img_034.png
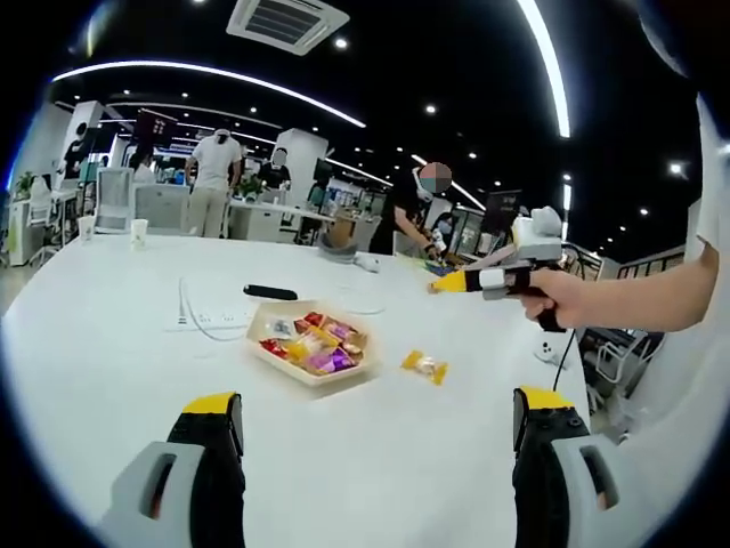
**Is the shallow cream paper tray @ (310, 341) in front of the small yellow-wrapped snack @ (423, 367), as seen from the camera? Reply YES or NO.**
YES

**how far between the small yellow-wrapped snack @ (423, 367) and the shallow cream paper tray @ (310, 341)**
~189mm

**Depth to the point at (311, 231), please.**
~4052mm

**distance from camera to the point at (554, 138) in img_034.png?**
~2307mm

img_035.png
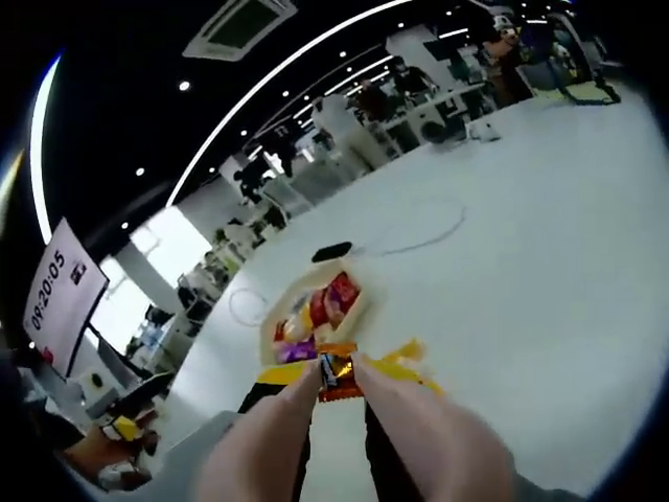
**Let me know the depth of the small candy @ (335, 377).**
~106mm

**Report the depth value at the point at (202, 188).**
~5254mm

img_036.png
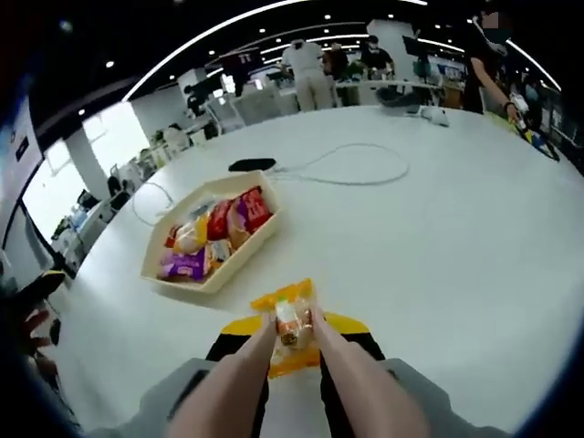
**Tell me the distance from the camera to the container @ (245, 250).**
~174mm

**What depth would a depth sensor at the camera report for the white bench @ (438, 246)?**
~148mm

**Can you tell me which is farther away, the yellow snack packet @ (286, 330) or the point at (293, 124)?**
The point at (293, 124)

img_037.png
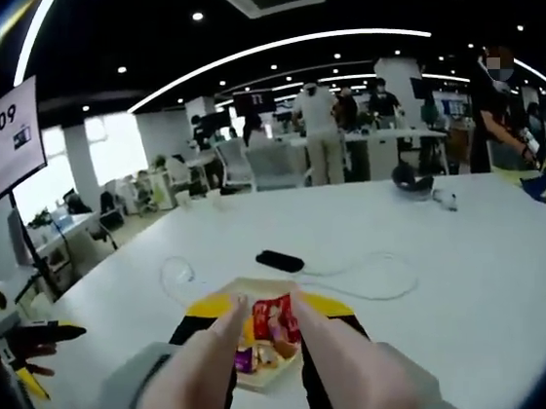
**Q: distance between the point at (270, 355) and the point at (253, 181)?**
~1703mm

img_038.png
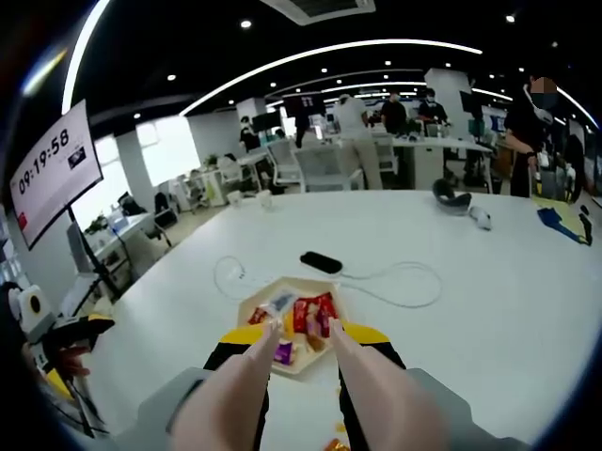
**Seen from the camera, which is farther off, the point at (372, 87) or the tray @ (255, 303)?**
The point at (372, 87)

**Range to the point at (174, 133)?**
~4016mm

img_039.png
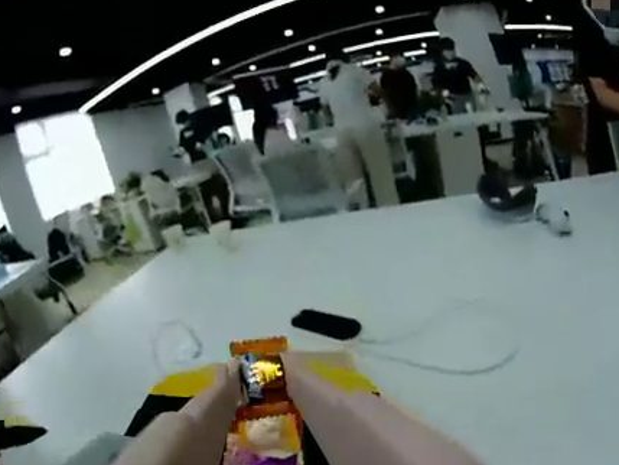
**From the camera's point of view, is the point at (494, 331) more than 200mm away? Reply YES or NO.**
YES

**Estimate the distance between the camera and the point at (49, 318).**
~1552mm

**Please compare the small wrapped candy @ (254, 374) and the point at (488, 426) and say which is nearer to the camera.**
The small wrapped candy @ (254, 374)

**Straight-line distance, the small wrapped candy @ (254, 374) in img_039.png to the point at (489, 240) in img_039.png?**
~603mm

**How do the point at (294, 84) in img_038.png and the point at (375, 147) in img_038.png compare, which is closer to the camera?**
The point at (375, 147) in img_038.png

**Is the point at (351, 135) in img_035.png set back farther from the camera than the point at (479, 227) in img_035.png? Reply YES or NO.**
YES

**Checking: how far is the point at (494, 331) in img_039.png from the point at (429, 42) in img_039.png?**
~6397mm

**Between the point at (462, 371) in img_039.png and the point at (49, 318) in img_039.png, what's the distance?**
~2428mm

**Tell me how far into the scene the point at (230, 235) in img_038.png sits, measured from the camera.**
~742mm

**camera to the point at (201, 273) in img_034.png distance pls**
~470mm

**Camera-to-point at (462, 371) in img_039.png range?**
~308mm

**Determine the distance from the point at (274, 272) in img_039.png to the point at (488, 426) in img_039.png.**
~535mm

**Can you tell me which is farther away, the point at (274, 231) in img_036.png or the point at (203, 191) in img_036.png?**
The point at (203, 191) in img_036.png

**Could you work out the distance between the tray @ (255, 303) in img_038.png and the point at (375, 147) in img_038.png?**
~2171mm

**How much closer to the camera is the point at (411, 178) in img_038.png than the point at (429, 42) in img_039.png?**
2590mm

